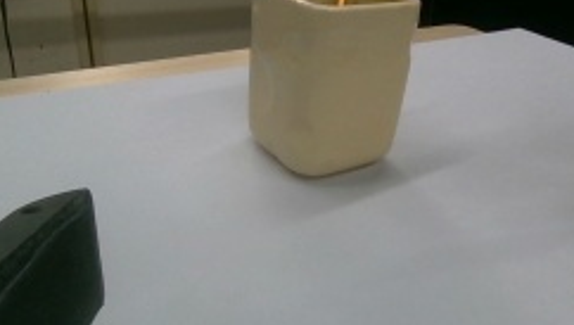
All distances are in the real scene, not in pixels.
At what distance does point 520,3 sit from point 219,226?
4.014 ft

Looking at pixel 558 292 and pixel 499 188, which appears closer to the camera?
pixel 558 292

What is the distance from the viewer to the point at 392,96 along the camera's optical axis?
319 mm

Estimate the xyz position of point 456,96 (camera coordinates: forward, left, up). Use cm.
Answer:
(47.2, -15.6, 6.1)

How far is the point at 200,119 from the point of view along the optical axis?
1.278 feet

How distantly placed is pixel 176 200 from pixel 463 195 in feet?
0.588

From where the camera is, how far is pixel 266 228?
28.2cm

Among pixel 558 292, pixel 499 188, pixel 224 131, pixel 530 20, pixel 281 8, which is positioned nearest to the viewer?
pixel 558 292

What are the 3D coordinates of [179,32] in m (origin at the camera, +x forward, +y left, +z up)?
(1.583, 0.330, 0.400)

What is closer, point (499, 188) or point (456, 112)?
point (499, 188)

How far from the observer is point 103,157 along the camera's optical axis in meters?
0.335

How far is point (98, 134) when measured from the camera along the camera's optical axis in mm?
361

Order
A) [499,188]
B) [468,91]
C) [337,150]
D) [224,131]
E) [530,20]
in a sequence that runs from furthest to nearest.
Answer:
[530,20], [468,91], [224,131], [499,188], [337,150]

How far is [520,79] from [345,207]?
0.319m

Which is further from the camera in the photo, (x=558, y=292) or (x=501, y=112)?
(x=501, y=112)

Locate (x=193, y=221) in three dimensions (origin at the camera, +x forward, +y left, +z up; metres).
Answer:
(0.283, 0.051, -0.033)

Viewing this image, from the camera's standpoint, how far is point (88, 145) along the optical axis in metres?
0.346

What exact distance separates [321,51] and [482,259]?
141mm

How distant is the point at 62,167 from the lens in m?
0.321

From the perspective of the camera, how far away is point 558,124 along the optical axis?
0.433 metres

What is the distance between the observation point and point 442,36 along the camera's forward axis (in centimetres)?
70.4

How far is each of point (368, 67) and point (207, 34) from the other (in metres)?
1.419

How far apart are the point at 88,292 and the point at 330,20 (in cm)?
21.8
